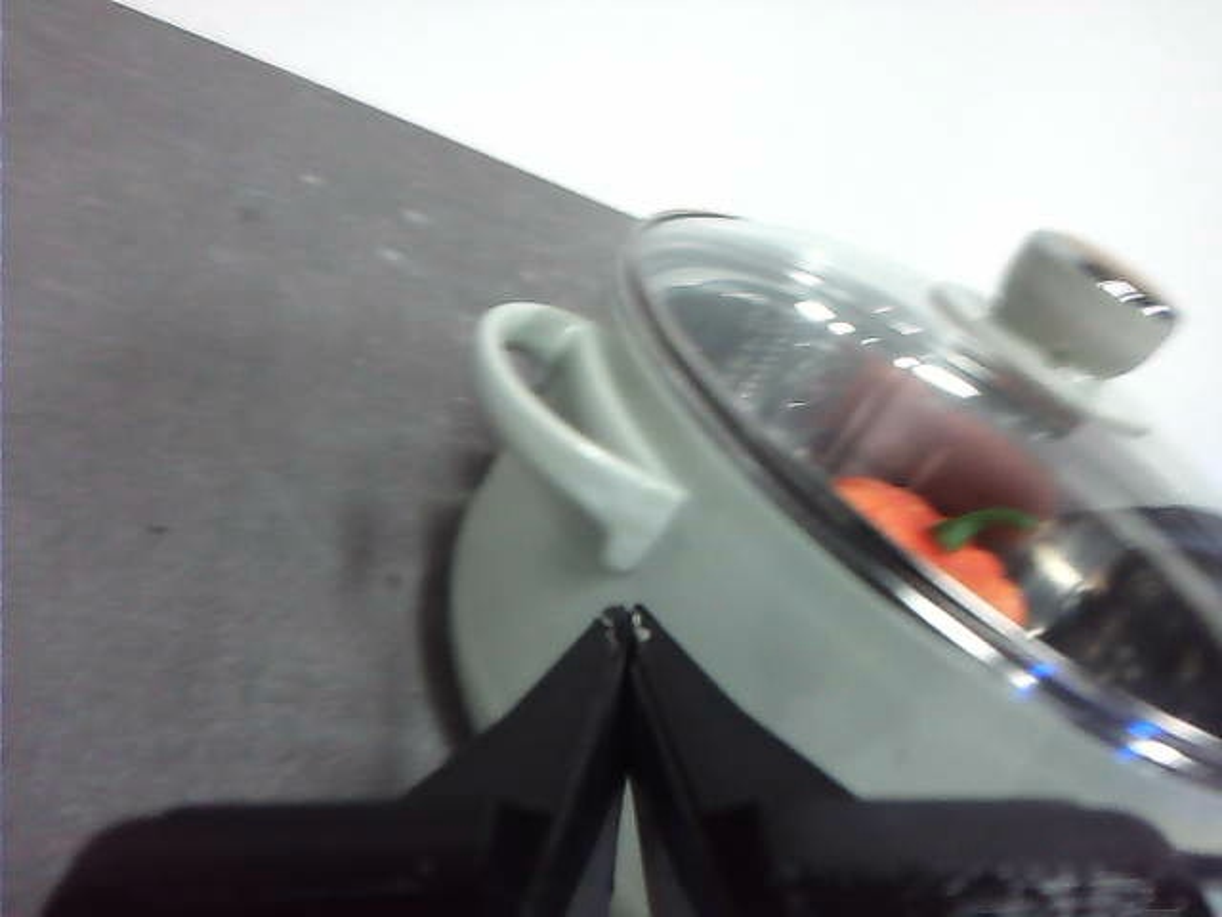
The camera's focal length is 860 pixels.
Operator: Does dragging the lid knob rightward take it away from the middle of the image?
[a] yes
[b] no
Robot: [a] yes
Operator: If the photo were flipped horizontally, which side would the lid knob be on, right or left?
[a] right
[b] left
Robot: [b] left
